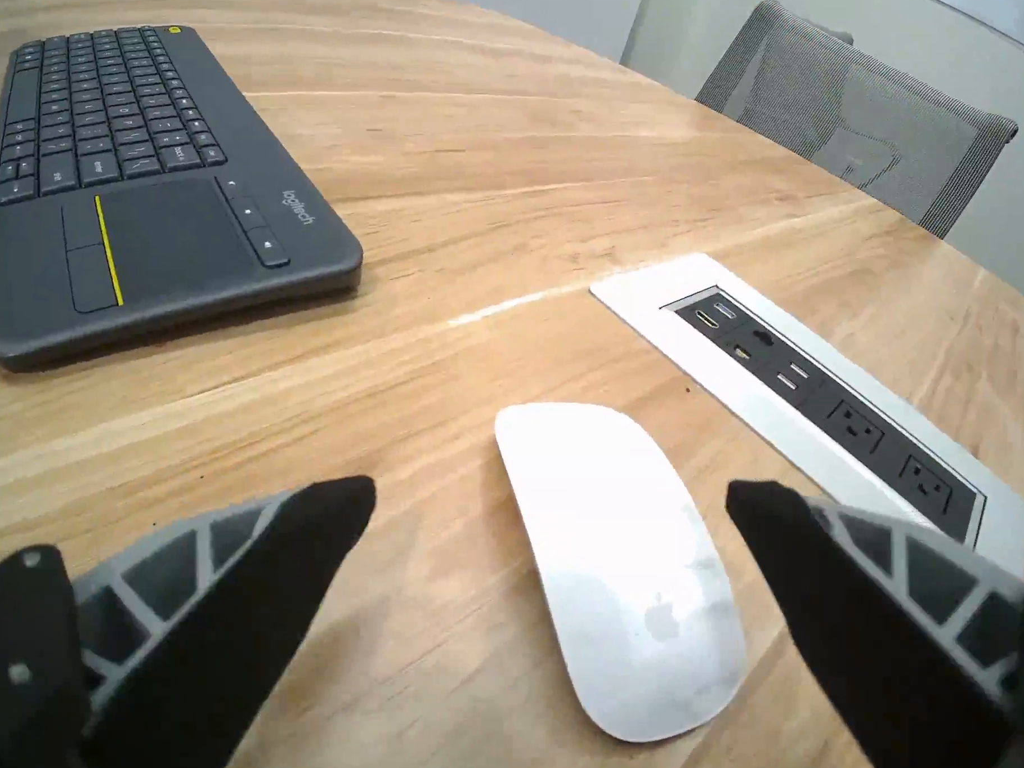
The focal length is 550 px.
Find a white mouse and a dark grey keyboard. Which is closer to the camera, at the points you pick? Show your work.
White mouse: at (635, 582), depth ≈ 14.5 cm
Dark grey keyboard: at (99, 105), depth ≈ 25.5 cm
Depths: 14.5 < 25.5
Answer: white mouse
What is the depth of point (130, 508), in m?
0.13
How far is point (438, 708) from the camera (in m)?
0.12
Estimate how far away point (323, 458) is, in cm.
16.5
